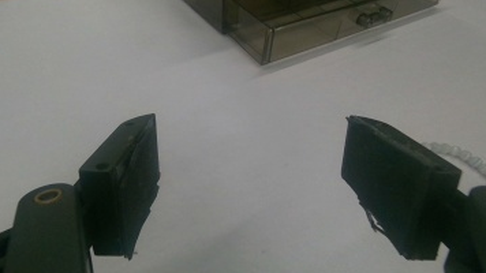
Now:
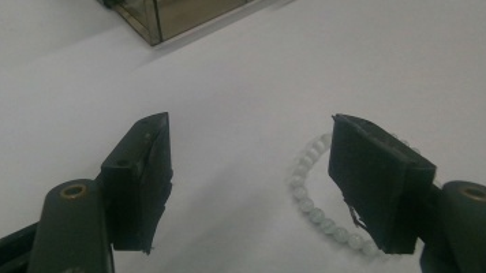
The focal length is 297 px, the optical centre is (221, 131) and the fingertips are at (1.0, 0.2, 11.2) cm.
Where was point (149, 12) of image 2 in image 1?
[266, 39]
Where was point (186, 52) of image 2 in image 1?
[286, 73]
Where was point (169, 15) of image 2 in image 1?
[277, 43]
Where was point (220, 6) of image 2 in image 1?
[313, 40]
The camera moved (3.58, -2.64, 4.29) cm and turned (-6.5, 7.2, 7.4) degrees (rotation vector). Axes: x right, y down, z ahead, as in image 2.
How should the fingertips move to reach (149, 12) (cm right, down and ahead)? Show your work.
Same point in image 1: (266, 39)
Lens distortion: small
Without the rotation = (266, 39) rotated by (6.5, -7.2, -7.4) degrees = (215, -1)
Parallax in x = 215 - 149 = 66 px
Pixels from centre = 215 - 221 = -6 px
Depth = (focal length * move right - pixels from centre * move ahead) / parallax = (297 * 3.58 - (-6) * 4.29) / 66 = (1063.26 - (-25.74)) / 66 = 1089 / 66 = 16.5 cm
Right of the camera = (x - centre x) * depth / focal length = (149 - 221) * 16.5 / 297 = -4.0 cm
Down from the camera = (y - centre y) * depth / focal length = (12 - 131) * 16.5 / 297 = -6.6 cm
Offset = (right, down, depth) - fingertips = (-4.0, -6.6, 16.5) - (1.0, 0.2, 11.2) = (-5.0, -6.8, 5.3) cm
Is that point where the fingertips would close? no
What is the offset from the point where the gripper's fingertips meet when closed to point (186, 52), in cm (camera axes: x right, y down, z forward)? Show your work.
Same point in image 1: (286, 73)
Lens distortion: small
Without the rotation = (286, 73) rotated by (6.5, -7.2, -7.4) degrees = (239, 33)
Parallax in x = 239 - 186 = 53 px
Pixels from centre = 239 - 221 = 18 px
Depth = (focal length * move right - pixels from centre * move ahead) / parallax = (297 * 3.58 - 18 * 4.29) / 53 = (1063.26 - 77.22) / 53 = 986.04 / 53 = 18.6 cm
Right of the camera = (x - centre x) * depth / focal length = (186 - 221) * 18.6 / 297 = -2.2 cm
Down from the camera = (y - centre y) * depth / focal length = (52 - 131) * 18.6 / 297 = -4.9 cm
Offset = (right, down, depth) - fingertips = (-2.2, -4.9, 18.6) - (1.0, 0.2, 11.2) = (-3.2, -5.1, 7.4) cm
Is that point where the fingertips would close? no
